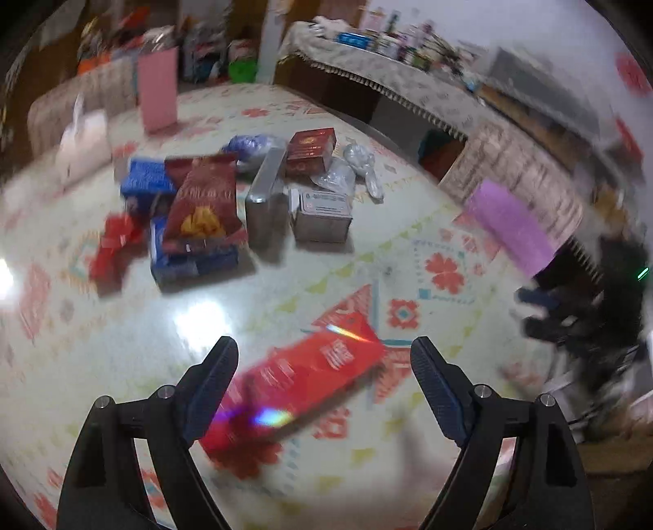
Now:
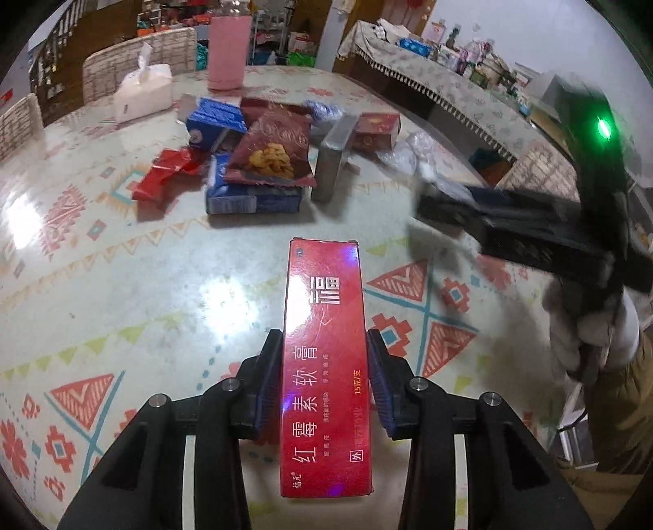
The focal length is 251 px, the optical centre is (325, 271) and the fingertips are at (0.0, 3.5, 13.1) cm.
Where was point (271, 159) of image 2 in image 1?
[201, 223]
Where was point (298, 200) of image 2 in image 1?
[235, 255]
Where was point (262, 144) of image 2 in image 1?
[190, 210]
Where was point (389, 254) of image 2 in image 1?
[329, 288]
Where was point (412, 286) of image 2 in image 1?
[356, 316]
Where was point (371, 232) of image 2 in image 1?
[310, 270]
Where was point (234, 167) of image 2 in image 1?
[169, 238]
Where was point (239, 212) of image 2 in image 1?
[184, 277]
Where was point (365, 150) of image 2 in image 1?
[300, 175]
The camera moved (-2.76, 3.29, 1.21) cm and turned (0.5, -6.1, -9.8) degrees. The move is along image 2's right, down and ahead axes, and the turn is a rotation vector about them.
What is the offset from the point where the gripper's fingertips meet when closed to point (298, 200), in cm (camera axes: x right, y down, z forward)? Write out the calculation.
Match in image 1: (235, 255)
Lens distortion: small
With the camera's turn undone = (235, 255) rotated by (-0.5, 6.1, 9.8) degrees = (268, 245)
Disparity in y = 245 − 200 = 45 px
Pixels from centre = 245 − 271 = -26 px
Depth = (focal length × move down − pixels from centre × move ahead) ÷ disparity = (251 × 3.29 − (-26) × 1.21) ÷ 45 = (825.79 − (-31.46)) ÷ 45 = 857.25 ÷ 45 = 19.1 cm
Right of the camera ≈ -2.1 cm
Down from the camera ≈ -5.6 cm
Offset = (right, down, depth) − fingertips = (-2.1, -5.6, 19.1) − (0.0, 3.5, 13.1) = (-2.1, -9.1, 6.0) cm
Would the fingertips close on that exact spot? no
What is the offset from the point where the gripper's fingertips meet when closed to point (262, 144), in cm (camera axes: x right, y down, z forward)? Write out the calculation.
Match in image 1: (190, 210)
Lens distortion: too large to triangulate
Estimated depth ≈ 15.9 cm
Right of the camera ≈ -4.5 cm
Down from the camera ≈ -9.1 cm
Offset = (right, down, depth) − fingertips = (-4.5, -9.1, 15.9) − (0.0, 3.5, 13.1) = (-4.5, -12.6, 2.8) cm
Would the fingertips close on that exact spot? no
